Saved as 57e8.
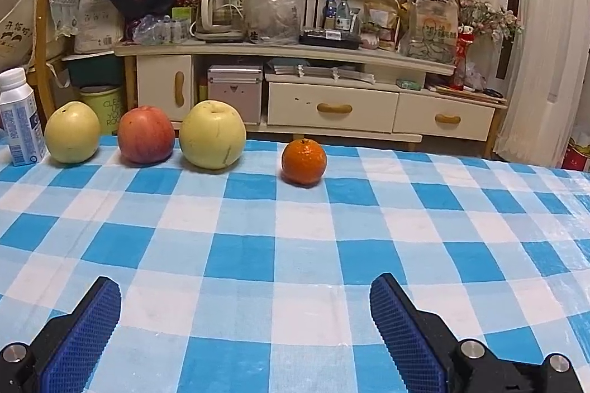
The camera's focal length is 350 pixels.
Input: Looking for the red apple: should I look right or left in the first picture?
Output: left
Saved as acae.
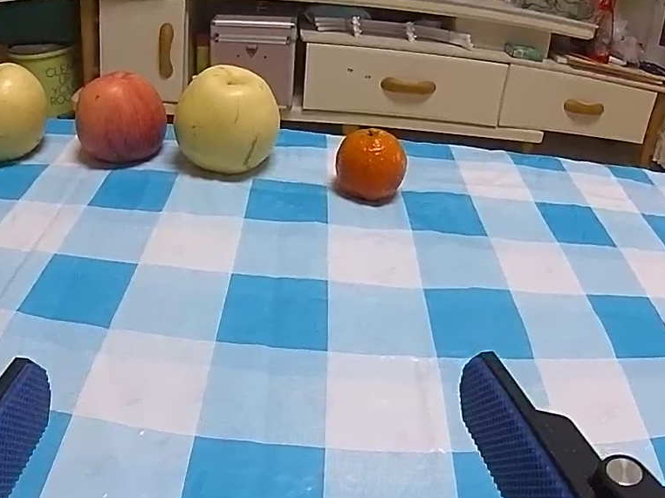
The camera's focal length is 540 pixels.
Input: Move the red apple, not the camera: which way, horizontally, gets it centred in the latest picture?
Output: right
